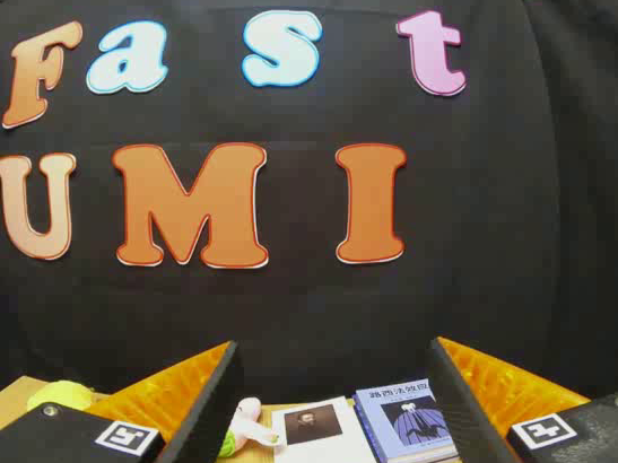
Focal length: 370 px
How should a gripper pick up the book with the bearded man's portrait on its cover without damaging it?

Grip it gently by its edges

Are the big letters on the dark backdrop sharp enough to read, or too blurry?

Sharp enough to read

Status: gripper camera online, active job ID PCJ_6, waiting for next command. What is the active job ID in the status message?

PCJ_6

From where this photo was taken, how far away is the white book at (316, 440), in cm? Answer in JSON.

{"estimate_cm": 55.5}

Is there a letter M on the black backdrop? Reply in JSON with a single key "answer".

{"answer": "yes"}

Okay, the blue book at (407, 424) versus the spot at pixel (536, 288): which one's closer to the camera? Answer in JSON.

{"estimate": "blue book at (407, 424)"}

